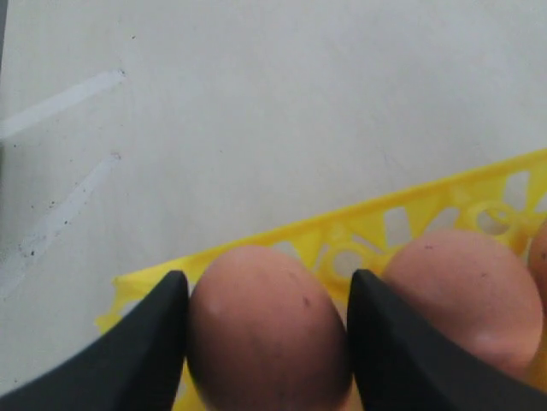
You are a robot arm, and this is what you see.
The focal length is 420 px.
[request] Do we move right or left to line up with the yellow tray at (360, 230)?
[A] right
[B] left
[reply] [A] right
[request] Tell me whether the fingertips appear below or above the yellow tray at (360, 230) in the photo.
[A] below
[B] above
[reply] [A] below
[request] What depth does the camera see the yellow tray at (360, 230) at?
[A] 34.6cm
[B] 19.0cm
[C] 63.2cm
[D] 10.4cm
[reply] [B] 19.0cm
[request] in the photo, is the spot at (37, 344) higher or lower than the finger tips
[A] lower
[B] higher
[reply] [A] lower
